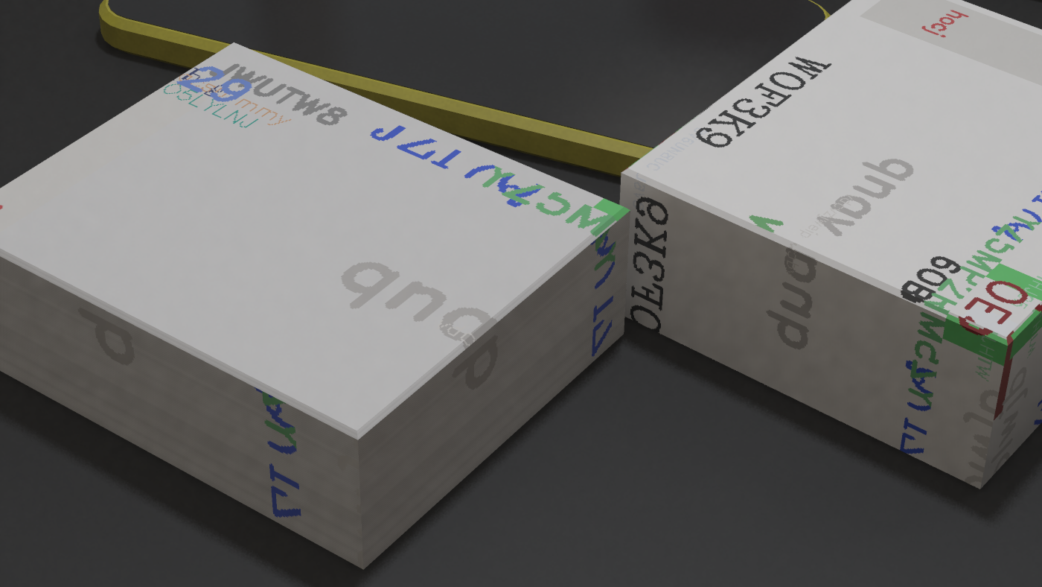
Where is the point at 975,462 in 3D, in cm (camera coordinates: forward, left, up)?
(34.8, -7.2, -2.7)

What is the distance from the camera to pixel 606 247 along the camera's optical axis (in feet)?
1.187

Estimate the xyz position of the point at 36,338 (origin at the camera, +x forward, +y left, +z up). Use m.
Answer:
(0.358, 0.079, -0.007)

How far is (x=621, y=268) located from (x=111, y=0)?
142mm

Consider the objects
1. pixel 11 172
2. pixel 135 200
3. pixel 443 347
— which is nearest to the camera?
pixel 443 347

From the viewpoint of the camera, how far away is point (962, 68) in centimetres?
39.3

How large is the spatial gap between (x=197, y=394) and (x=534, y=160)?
0.108 m

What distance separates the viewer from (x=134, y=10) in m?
0.449

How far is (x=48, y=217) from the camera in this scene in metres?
0.359

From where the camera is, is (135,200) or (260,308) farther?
(135,200)

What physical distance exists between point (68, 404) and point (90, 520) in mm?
27

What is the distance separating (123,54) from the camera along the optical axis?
1.480ft

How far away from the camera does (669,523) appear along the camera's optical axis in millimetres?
345

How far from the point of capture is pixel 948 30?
0.403m

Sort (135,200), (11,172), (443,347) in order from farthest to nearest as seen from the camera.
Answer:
(11,172) > (135,200) > (443,347)

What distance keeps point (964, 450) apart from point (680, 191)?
0.062 m

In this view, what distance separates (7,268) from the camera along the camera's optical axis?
1.157ft

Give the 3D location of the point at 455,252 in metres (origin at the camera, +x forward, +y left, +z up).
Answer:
(0.353, 0.011, 0.006)

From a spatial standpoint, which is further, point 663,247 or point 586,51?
point 586,51

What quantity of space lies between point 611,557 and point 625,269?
0.182 feet

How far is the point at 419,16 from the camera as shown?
0.449 metres
